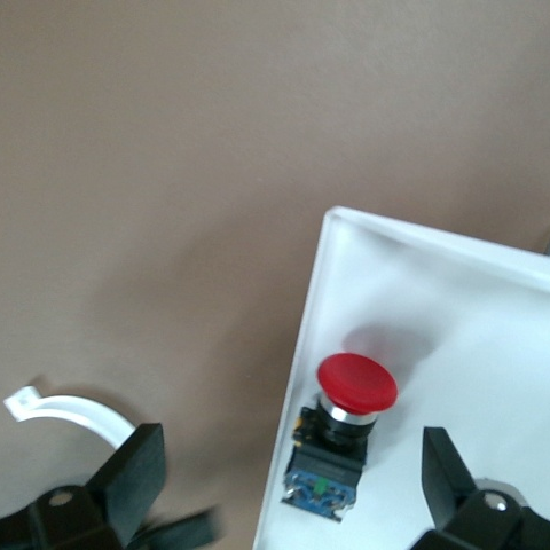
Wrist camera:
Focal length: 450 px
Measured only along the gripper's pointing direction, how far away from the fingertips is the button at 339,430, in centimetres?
about 4.8 centimetres
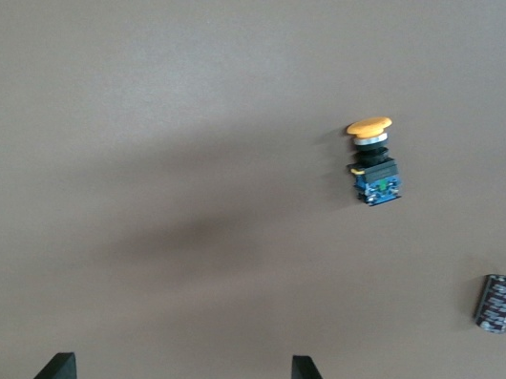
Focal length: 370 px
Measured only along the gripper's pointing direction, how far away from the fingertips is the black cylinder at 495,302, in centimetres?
about 24.2 centimetres
